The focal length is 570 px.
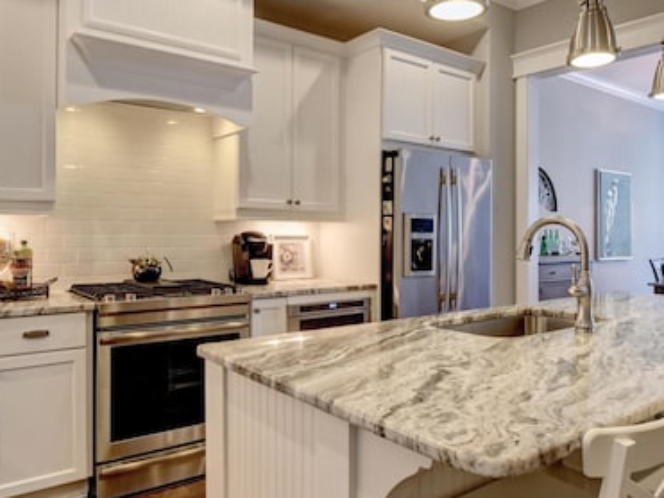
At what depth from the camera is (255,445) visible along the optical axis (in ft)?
4.90

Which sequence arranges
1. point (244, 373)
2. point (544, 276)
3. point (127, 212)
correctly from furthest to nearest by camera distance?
point (544, 276), point (127, 212), point (244, 373)

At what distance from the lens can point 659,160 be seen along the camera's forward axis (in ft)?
22.0

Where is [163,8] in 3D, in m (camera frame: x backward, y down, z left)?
(-2.70, -1.12, 0.78)

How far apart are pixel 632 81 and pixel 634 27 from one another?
2832 millimetres

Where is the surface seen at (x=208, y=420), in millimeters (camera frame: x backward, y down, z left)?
(-1693, 495, 353)

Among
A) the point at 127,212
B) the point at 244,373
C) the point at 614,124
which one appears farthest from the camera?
the point at 614,124

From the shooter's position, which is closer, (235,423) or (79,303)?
(235,423)

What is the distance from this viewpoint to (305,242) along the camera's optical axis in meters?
3.87

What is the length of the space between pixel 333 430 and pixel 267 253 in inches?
92.3

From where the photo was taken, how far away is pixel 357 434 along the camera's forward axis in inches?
45.9

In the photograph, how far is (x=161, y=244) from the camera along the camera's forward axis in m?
3.35

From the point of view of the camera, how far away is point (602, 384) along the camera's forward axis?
126 centimetres

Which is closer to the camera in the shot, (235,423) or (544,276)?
(235,423)

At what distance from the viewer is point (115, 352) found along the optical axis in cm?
262

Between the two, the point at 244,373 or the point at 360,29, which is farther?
the point at 360,29

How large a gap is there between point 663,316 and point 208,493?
1.80 meters

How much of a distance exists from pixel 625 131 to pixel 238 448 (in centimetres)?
608

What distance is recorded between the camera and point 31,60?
2632 mm

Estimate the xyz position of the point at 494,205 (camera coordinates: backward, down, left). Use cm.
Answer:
(-387, -30, -112)

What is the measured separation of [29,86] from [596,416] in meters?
2.64

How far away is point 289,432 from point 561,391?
62cm

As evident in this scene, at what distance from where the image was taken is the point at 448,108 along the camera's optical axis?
146 inches
